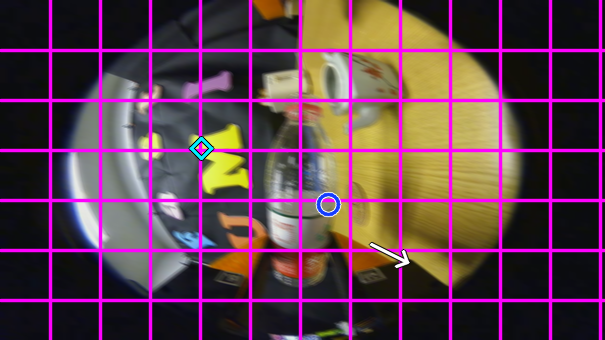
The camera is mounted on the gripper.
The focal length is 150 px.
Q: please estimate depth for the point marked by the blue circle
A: 4.0 inches from the camera.
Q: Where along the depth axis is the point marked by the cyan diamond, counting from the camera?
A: Roughly 23.7 inches.
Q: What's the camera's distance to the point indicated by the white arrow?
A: Estimated at 2.5 inches.
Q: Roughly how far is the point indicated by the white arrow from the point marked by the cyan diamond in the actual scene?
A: roughly 31.4 inches
